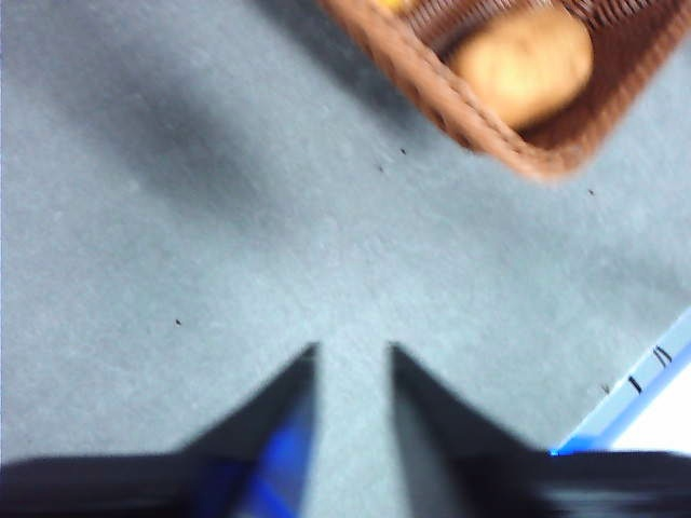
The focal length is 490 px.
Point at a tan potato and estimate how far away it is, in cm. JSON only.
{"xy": [526, 64], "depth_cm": 31.4}
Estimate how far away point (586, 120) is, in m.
0.281
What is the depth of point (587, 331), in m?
0.390
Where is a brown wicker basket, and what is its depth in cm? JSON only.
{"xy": [634, 32], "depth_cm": 32.9}
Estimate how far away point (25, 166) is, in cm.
35.3
